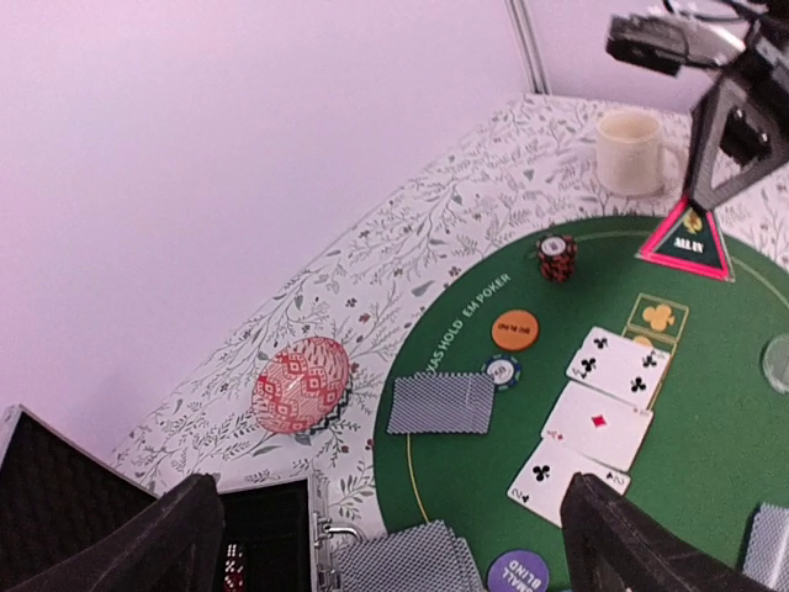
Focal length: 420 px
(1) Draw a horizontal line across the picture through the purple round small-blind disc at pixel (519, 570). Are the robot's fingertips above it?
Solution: Yes.
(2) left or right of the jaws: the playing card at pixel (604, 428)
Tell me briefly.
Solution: My answer: right.
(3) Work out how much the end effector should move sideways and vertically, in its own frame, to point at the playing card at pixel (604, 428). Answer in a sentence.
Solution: It's 17.8 cm to the right and 15.1 cm down in the gripper's frame.
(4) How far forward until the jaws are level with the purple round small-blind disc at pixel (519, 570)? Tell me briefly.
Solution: About 8.1 cm along the axis.
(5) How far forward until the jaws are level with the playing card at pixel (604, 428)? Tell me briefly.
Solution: Looks like 16.7 cm.
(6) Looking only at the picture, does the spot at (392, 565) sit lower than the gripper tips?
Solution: Yes.
